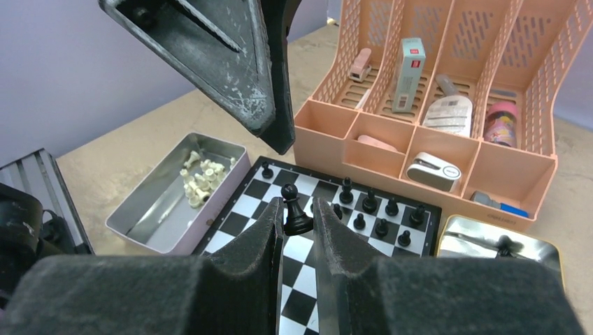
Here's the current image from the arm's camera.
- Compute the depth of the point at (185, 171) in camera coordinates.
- 46.6cm
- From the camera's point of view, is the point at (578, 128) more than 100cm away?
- no
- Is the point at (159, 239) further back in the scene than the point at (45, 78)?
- no
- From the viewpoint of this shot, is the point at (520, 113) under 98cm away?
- yes
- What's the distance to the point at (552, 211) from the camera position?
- 40.3cm
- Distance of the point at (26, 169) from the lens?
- 53.5cm
